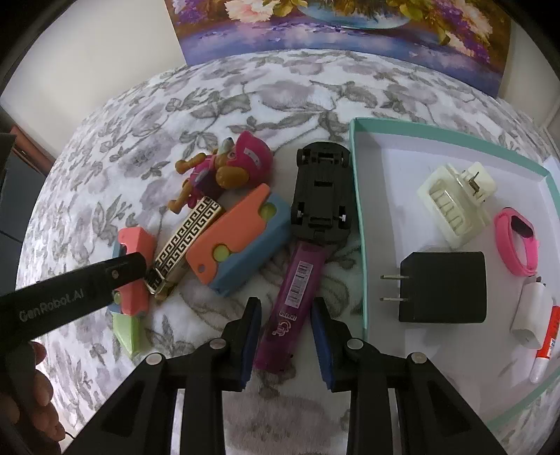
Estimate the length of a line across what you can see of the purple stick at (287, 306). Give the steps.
Real size ≈ 1.9 cm
Edges: (276, 302), (308, 314)
Size in the image = √((308 − 276)² + (314 − 302)²) = 34 px
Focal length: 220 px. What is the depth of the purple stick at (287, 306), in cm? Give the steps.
Distance from the camera = focal length × real size / size in the image = 220 × 1.9 / 34 = 12.3 cm
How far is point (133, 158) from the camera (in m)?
0.189
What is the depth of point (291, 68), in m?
0.211
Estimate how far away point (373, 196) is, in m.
0.138
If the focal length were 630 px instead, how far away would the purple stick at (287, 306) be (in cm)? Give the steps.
Distance from the camera = focal length × real size / size in the image = 630 × 1.9 / 34 = 35.2 cm
